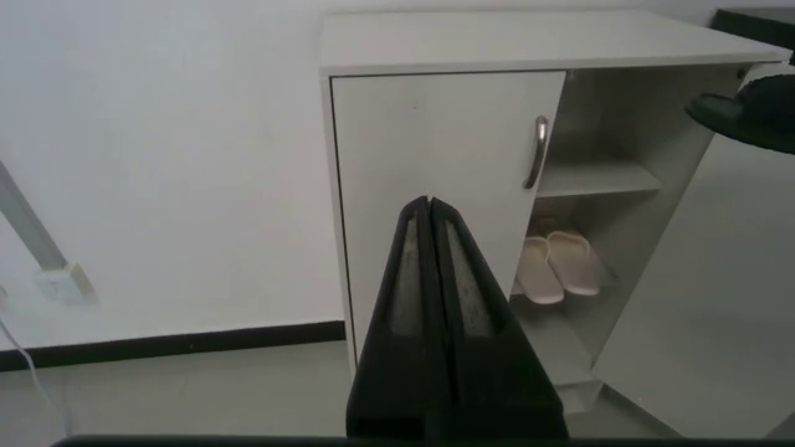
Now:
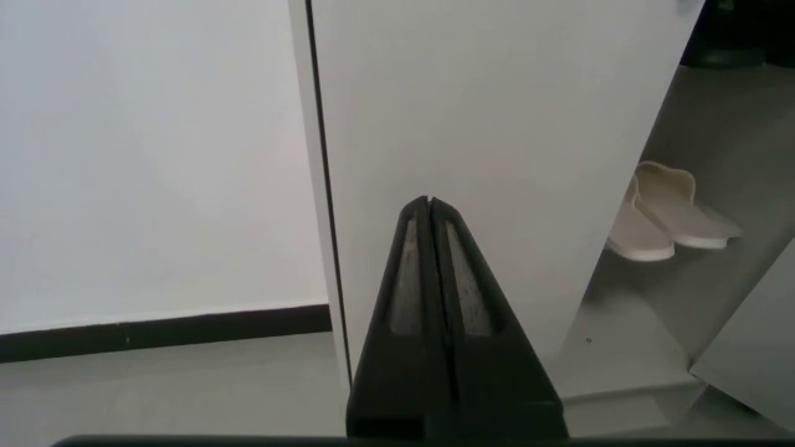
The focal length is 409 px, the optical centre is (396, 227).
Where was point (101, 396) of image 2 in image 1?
[176, 387]
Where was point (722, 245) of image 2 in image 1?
[596, 292]
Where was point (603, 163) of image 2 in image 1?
[500, 261]
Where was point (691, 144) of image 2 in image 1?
[590, 217]
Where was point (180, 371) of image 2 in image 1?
[232, 369]
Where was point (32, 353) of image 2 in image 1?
[124, 355]
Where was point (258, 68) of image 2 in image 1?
[301, 172]
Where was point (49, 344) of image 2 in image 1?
[136, 349]
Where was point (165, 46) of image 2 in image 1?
[242, 161]
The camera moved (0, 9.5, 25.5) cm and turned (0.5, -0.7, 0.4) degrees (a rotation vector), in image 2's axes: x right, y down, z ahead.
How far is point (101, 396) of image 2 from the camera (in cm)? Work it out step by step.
Same point in image 1: (176, 387)
Lens distortion: small
With the camera's turn undone = (176, 387) rotated by (-0.5, 0.7, -0.4) degrees = (183, 392)
Shift in x = 183 - 101 = 82 px
Pixels from centre = 183 - 396 = -213 px
Depth = (focal length × move right - pixels from centre × move ahead) / shift = (409 × 0 - (-213) × 25.5) / 82 = (0 - (-5431.5)) / 82 = 5431.5 / 82 = 66.2 cm
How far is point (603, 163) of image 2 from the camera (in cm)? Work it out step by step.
Same point in image 1: (500, 261)
Lens distortion: small
With the camera's turn undone = (500, 261) rotated by (-0.5, 0.7, -0.4) degrees = (506, 264)
Shift in y = 264 - 163 = 101 px
Pixels from centre = 264 - 227 = 37 px
Depth = (focal length × move down - pixels from centre × move ahead) / shift = (409 × 9.5 - 37 × 25.5) / 101 = (3885.5 - 943.5) / 101 = 2942 / 101 = 29.1 cm
